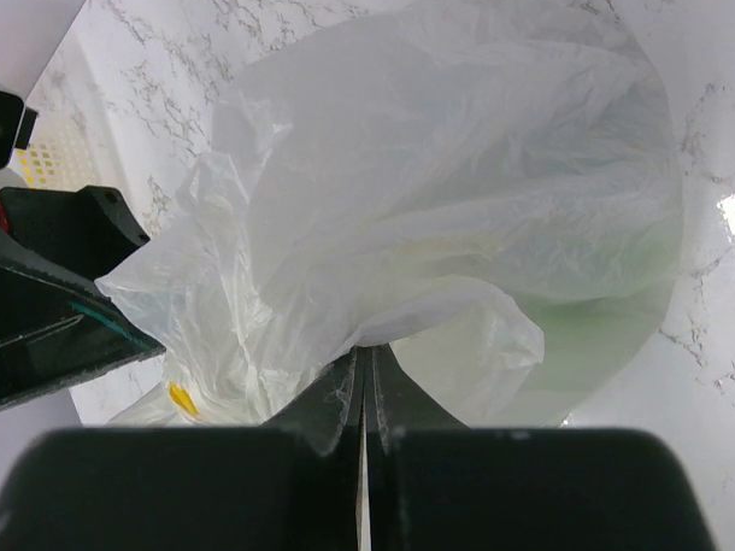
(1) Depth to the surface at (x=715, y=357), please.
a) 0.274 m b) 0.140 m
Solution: a
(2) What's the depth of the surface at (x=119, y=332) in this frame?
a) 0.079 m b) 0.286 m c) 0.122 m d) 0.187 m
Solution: d
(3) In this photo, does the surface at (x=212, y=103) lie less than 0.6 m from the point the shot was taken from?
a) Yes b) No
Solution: a
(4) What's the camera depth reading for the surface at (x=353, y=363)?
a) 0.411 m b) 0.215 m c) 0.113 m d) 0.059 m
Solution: c
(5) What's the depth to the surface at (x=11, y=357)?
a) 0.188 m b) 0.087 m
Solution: a
